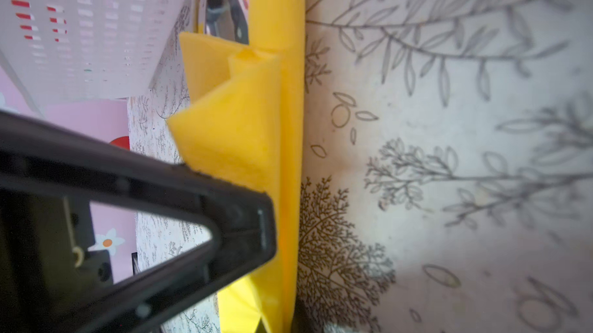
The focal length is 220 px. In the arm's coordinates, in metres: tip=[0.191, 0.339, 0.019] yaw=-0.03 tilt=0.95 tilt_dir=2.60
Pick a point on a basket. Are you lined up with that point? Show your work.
Basket: at (74, 50)
Going straight down, the gripper lands at: (295, 308)
Gap right in the image ≈ -0.180 m
Gap up in the image ≈ 0.153 m
Image right, in the arm's axes = (cos(yaw), sin(yaw)) = (cos(-0.03), sin(-0.03)) = (1.000, -0.030)
Image up, in the arm's axes = (-sin(yaw), cos(yaw)) = (0.030, 1.000)
Move = gap right × image right + gap up × image up = -0.180 × (1.000, -0.030) + 0.153 × (0.030, 1.000) = (-0.175, 0.158) m
Target = tip + move = (0.191, 0.339) + (-0.175, 0.158) = (0.016, 0.497) m
Length of the move = √((-0.175)² + 0.158²) = 0.236 m
Lined up (within 0.02 m)? 0.236 ≥ 0.02, so no
